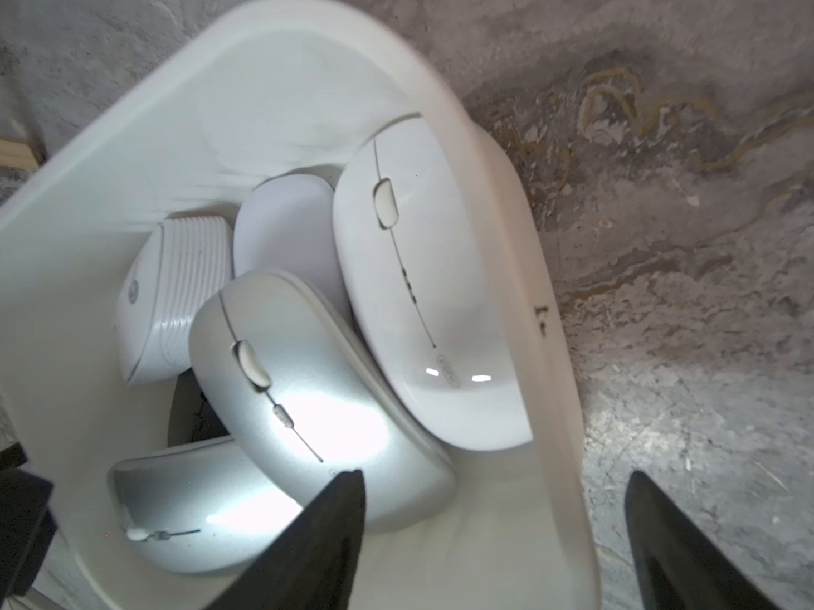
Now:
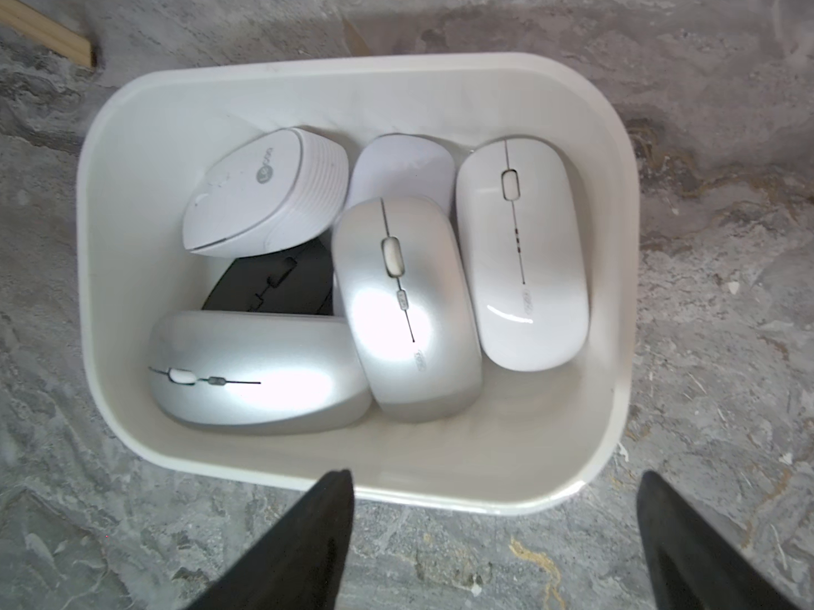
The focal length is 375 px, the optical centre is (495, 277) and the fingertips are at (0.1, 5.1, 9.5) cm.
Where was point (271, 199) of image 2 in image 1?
[144, 319]
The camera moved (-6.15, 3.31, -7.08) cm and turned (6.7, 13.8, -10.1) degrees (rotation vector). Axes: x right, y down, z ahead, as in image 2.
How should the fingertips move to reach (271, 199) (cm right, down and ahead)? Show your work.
In image 1: (144, 319)
Lens distortion: small
With the camera's turn undone = (144, 319) rotated by (-6.7, -13.8, 10.1) degrees = (-95, 291)
Disparity in x = -95 - 271 = -366 px
Pixels from centre = -95 - 495 = -590 px
Depth = (focal length × move right - pixels from centre × move ahead) / disparity = (375 × (-6.15) - (-590) × (-7.08)) / (-366) = (-2306.25 - 4177.2) / (-366) = -6483.45 / (-366) = 17.7 cm
Right of the camera ≈ -10.6 cm
Down from the camera ≈ -3.4 cm
From the fingertips = (right, down, depth) - fingertips = (-10.6, -3.4, 17.7) - (0.1, 5.1, 9.5) = (-10.7, -8.5, 8.2) cm
Would the fingertips close on that exact spot? no
